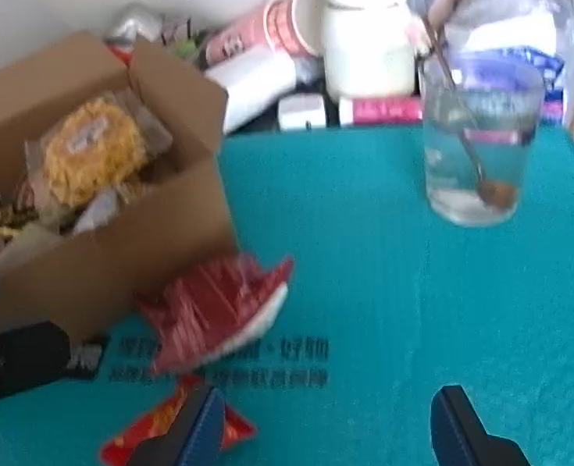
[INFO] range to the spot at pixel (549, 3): 41.2 cm
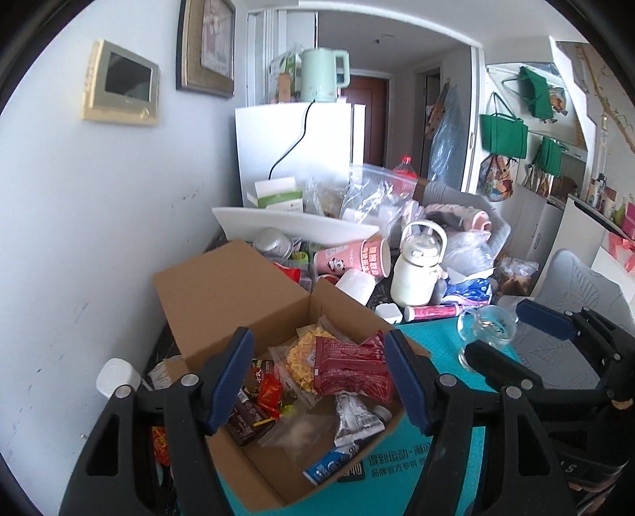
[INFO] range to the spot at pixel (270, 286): 42.2 cm
